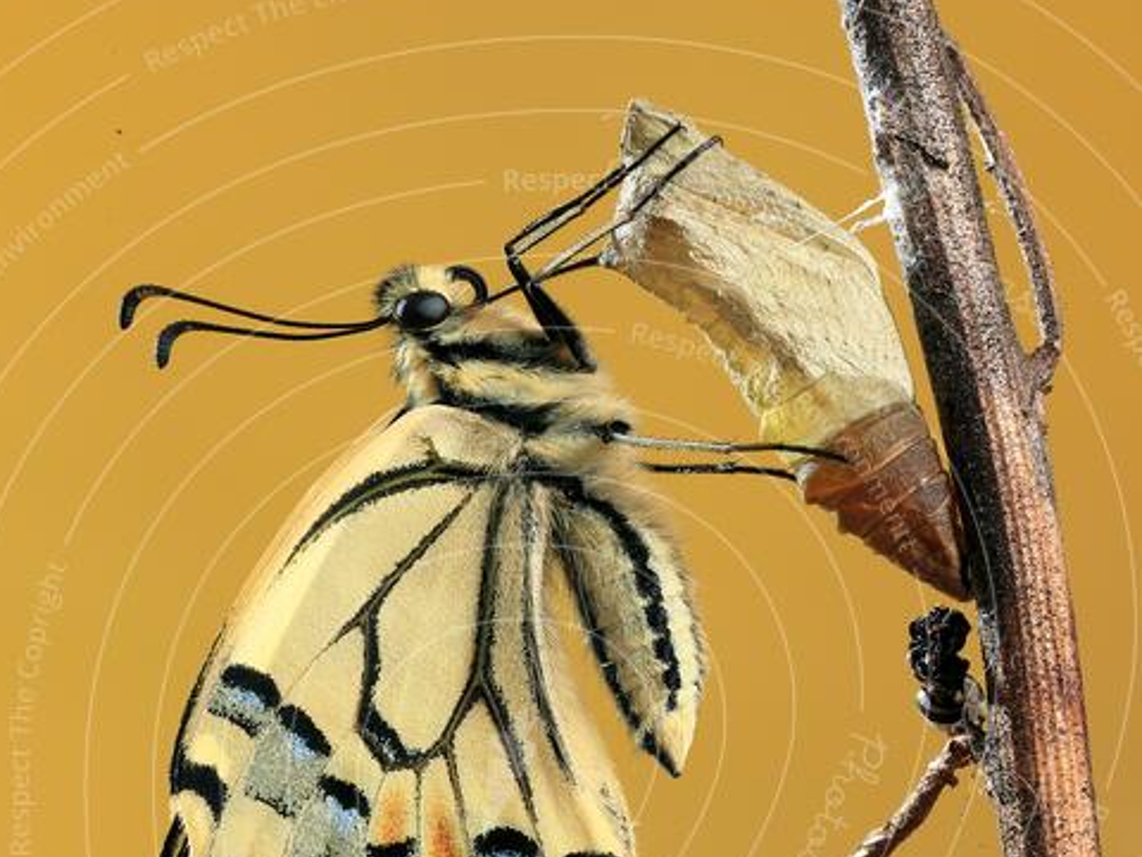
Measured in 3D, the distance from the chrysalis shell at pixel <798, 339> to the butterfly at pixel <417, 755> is 4 cm.
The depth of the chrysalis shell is 14 cm.
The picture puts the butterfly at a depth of 17 cm.
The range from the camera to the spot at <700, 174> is 15 cm.
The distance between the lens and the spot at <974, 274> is 14 cm.
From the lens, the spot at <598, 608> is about 17 cm away.
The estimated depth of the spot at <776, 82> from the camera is 18 cm.
